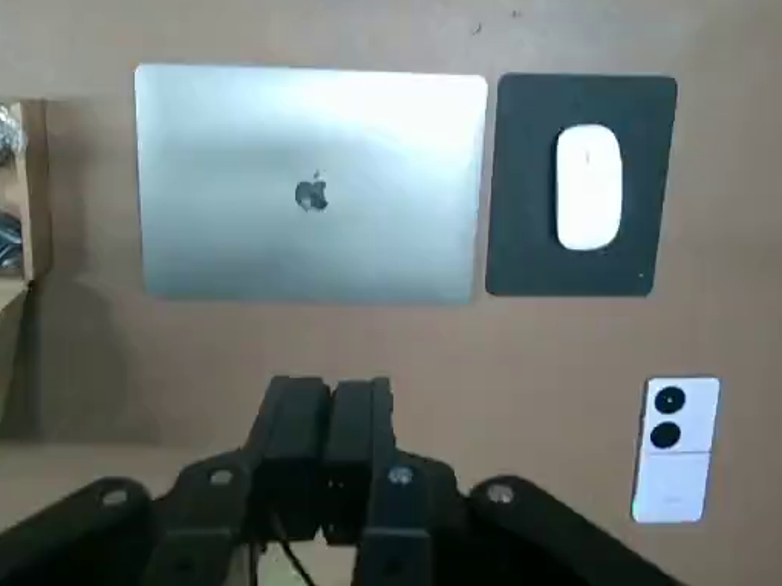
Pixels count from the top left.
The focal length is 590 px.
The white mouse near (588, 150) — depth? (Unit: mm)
The distance between the lens and the white mouse near (588, 150) is 520 millimetres.
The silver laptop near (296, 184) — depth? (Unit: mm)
The distance between the lens and the silver laptop near (296, 184) is 534 millimetres.
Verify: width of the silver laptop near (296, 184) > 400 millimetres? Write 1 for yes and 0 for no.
0
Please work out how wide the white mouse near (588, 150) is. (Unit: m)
The true width of the white mouse near (588, 150) is 0.058 metres.
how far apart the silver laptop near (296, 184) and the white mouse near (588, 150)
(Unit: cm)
The silver laptop near (296, 184) and the white mouse near (588, 150) are 26.1 centimetres apart.
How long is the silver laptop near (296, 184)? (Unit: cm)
Measured along its longest side, the silver laptop near (296, 184) is about 30.5 centimetres.
